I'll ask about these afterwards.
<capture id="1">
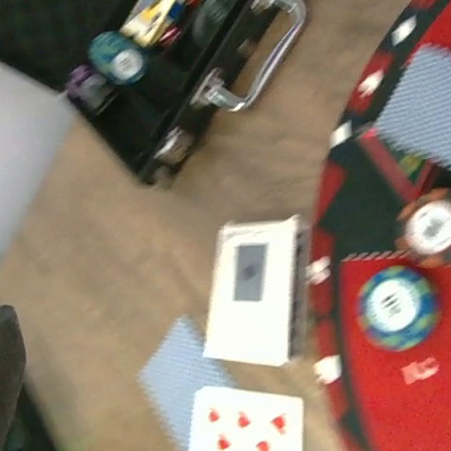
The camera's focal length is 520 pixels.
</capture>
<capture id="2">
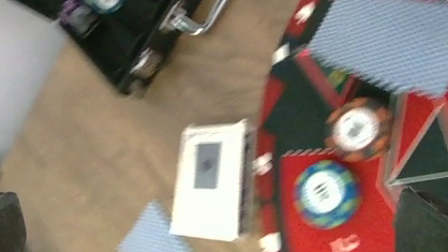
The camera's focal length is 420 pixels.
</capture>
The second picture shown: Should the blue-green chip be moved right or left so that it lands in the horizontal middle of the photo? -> left
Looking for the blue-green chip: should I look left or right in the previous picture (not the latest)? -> right
